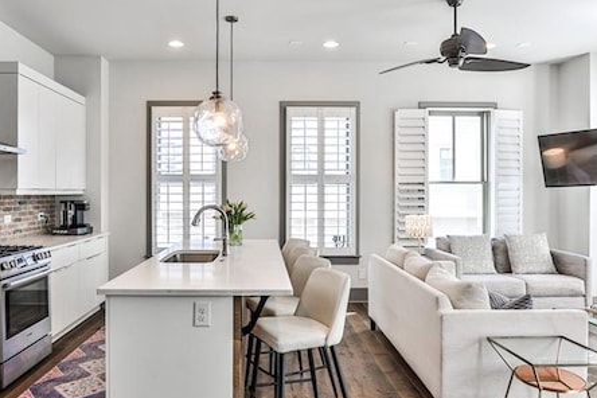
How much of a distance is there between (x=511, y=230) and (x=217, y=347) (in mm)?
4973

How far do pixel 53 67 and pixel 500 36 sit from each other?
496 centimetres

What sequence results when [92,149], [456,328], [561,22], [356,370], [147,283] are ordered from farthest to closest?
[92,149] > [561,22] > [356,370] > [456,328] > [147,283]

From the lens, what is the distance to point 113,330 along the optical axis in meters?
2.43

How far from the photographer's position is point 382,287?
4.49m

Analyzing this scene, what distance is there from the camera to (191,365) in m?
2.46

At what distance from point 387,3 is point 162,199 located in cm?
346

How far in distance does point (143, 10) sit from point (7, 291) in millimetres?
2568

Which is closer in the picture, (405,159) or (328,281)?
(328,281)

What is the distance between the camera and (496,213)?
637cm

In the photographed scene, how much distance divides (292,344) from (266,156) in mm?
3895

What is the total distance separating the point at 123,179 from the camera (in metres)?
6.07

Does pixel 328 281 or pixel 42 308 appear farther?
pixel 42 308

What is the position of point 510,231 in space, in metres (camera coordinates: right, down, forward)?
(2.61, 0.41, 6.38)

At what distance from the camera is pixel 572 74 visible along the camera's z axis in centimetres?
626

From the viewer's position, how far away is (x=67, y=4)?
13.5 ft

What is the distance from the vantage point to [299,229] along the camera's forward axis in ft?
20.3

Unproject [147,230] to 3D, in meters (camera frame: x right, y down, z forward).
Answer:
(-1.87, 0.39, 6.06)

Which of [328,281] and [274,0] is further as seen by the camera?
[274,0]

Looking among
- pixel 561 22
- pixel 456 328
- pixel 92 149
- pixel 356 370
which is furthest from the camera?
pixel 92 149

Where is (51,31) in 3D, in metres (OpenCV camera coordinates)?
(-2.43, -1.65, 4.79)

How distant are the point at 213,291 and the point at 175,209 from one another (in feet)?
12.8

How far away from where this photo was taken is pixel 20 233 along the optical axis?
16.1ft
